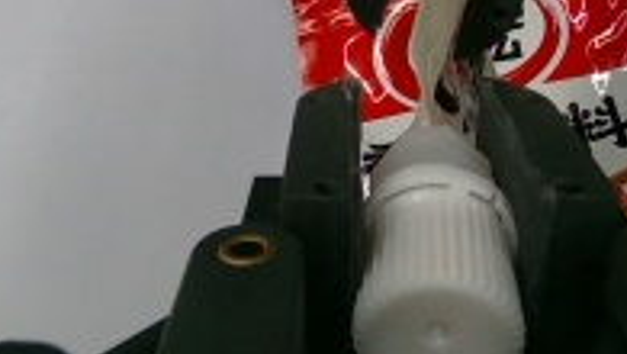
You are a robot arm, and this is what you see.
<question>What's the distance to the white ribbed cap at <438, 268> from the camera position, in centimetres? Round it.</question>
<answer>8 centimetres</answer>
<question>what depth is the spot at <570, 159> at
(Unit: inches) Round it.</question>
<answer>3 inches</answer>
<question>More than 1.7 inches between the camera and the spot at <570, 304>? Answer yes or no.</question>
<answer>Yes</answer>
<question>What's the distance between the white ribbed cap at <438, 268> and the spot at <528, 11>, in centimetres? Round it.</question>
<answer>24 centimetres</answer>
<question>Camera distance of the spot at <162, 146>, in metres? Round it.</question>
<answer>0.34 metres</answer>
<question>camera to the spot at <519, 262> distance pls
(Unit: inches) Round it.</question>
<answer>3 inches</answer>
